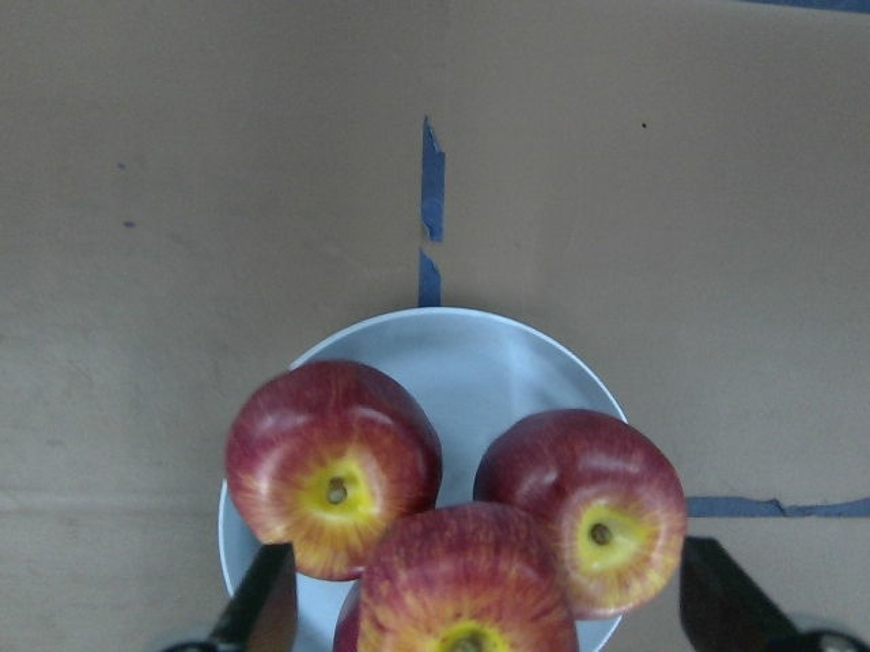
Where is the darker red apple located at x=460, y=577 left-right relative to the gripper fingers, and how far? A rough figure will do. Spell it out.
Left by seven millimetres
Gripper-frame vertical error to the darker red apple located at x=460, y=577? A rough figure will do. Spell it out.
Down by five millimetres
Quick one: depth of the darker red apple located at x=460, y=577? A rough figure will do. Spell it out.
One hundred sixty millimetres
